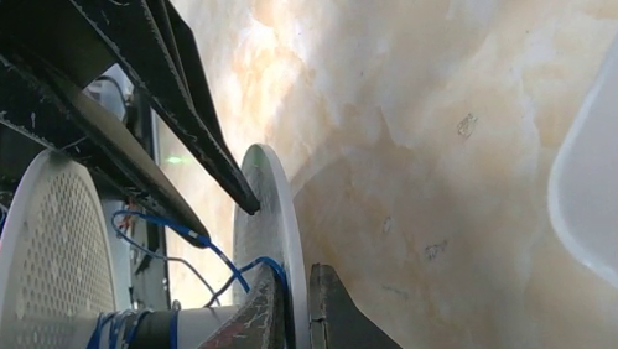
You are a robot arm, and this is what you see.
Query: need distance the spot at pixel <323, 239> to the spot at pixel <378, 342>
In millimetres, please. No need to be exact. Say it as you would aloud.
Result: One hundred thirty-three millimetres
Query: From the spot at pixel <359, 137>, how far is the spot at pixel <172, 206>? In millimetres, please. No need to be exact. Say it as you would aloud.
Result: Seventy-two millimetres
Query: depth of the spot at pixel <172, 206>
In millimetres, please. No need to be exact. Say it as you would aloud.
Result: One hundred eighty-two millimetres
